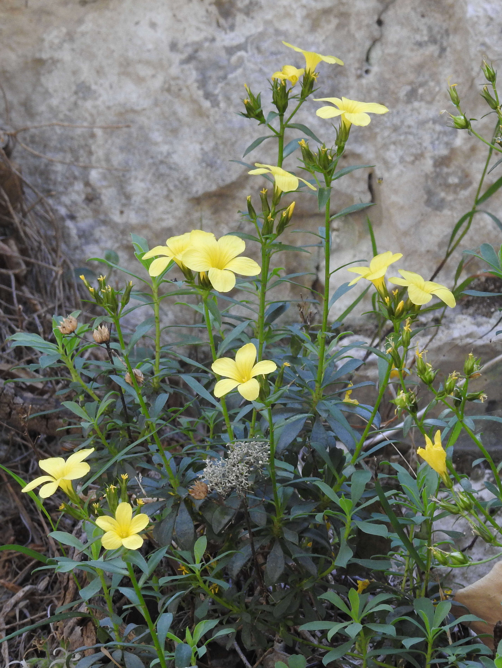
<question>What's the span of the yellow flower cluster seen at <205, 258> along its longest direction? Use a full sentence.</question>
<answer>The real-world length of the yellow flower cluster seen at <205, 258> comes to approximately 0.053 m.</answer>
